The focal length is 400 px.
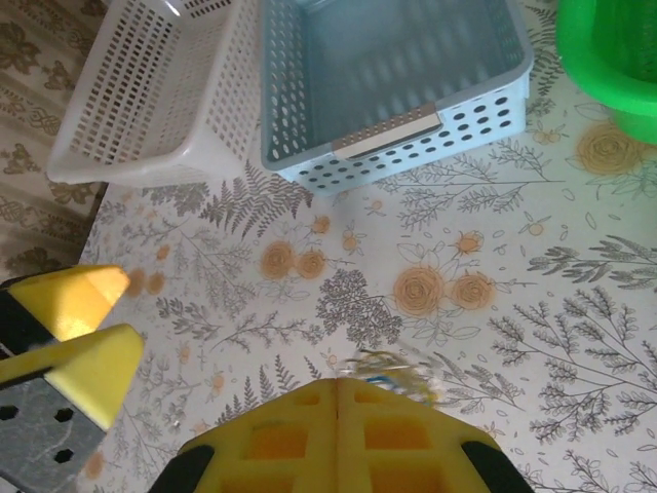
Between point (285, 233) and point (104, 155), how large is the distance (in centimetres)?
30.0

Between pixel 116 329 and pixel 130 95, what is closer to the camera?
pixel 116 329

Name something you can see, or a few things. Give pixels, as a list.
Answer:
- blurred cables (398, 373)

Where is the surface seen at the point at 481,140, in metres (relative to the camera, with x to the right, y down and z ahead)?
(0.122, -0.086, 0.324)

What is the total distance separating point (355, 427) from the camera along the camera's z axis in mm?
68

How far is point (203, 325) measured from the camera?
1.368 ft

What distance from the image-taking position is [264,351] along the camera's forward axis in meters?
0.371

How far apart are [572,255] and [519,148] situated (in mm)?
95

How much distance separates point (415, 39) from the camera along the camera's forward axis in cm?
40.0

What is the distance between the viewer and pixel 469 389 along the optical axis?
27.9cm

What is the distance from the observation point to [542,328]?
27.0 cm

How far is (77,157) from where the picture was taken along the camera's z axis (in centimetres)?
49.4

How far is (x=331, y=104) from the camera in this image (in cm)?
42.6

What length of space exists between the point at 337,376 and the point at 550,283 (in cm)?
17.6

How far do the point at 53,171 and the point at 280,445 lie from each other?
20.47 inches

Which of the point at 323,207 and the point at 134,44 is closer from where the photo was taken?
the point at 323,207

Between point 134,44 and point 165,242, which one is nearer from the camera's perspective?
point 165,242

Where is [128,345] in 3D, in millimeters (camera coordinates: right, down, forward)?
(-89, 44, 175)
